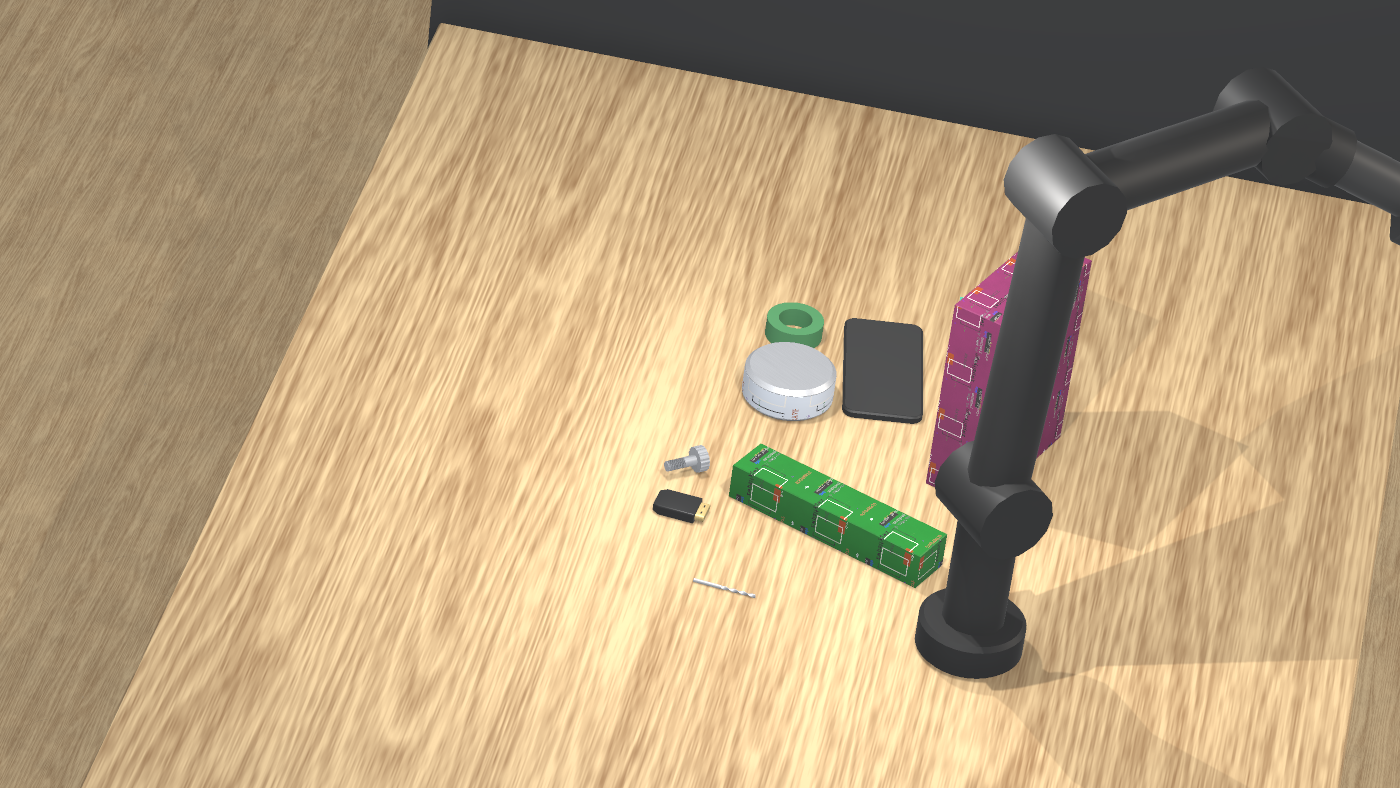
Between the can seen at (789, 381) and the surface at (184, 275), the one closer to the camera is the can seen at (789, 381).
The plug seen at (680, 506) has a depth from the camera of 4.71 meters.
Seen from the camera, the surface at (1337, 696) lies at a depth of 4.60 meters.
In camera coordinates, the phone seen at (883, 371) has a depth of 4.92 meters.
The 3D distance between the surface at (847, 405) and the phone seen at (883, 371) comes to 0.07 meters.
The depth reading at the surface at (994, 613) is 4.55 meters.
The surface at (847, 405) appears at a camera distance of 4.87 meters.
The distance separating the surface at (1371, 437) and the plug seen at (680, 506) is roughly 0.69 meters.
